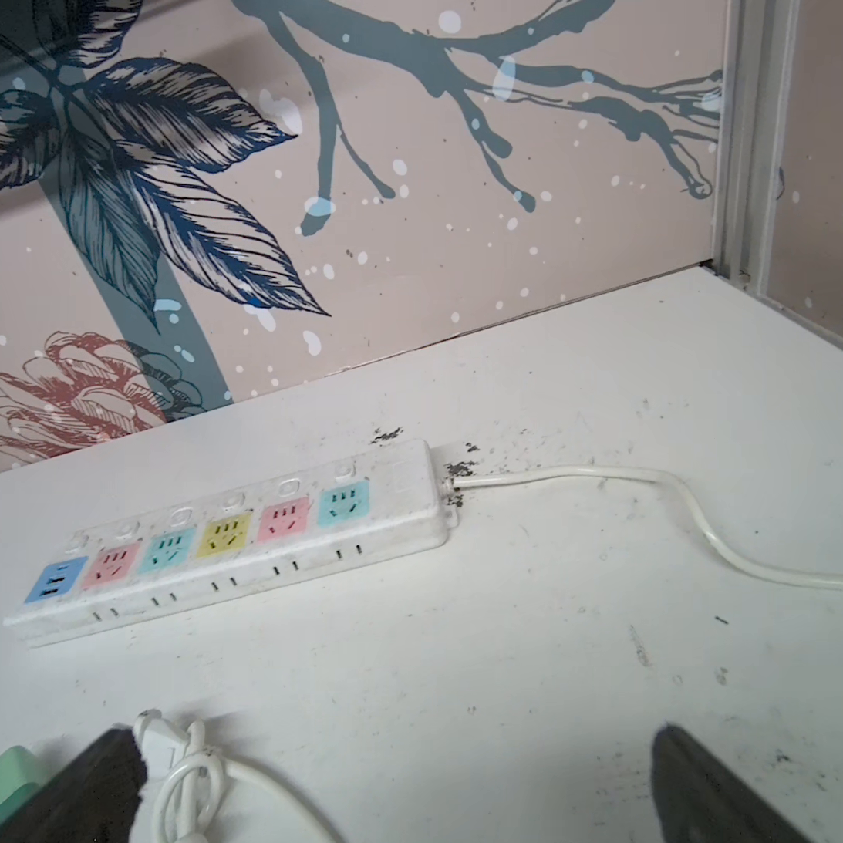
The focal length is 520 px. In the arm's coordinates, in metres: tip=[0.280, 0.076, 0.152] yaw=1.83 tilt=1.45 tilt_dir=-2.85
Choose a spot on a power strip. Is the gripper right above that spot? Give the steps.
Power strip: pixel (233, 552)
Where the gripper would land: below the image
Offset right in the image ≈ -0.135 m
Offset up in the image ≈ 0.193 m
Image right, in the arm's axes = (cos(yaw), sin(yaw)) = (cos(1.83), sin(1.83)) = (-0.256, 0.967)
Image up, in the arm's axes = (-sin(yaw), cos(yaw)) = (-0.967, -0.256)
Move = offset right * image right + offset up * image up = -0.135 * (-0.256, 0.967) + 0.193 * (-0.967, -0.256) = (-0.152, -0.180) m
New position = tip + move = (0.280, 0.076) + (-0.152, -0.180) = (0.128, -0.104) m
Length of the move = sqrt((-0.152)^2 + (-0.180)^2) = 0.236 m
Lined up (within 0.02 m)? 0.236 >= 0.02, so no
